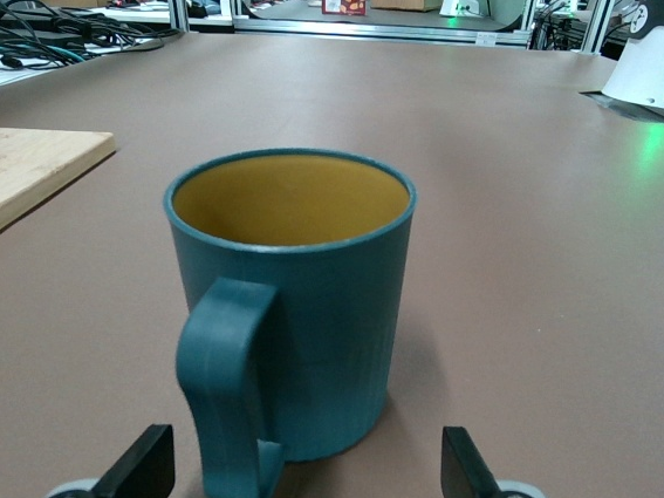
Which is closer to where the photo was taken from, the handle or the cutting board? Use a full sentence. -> In this photo, of the handle and the cutting board, the one closer to the camera is the handle.
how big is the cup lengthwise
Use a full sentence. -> End to end, the cup spans about 11.9 centimetres.
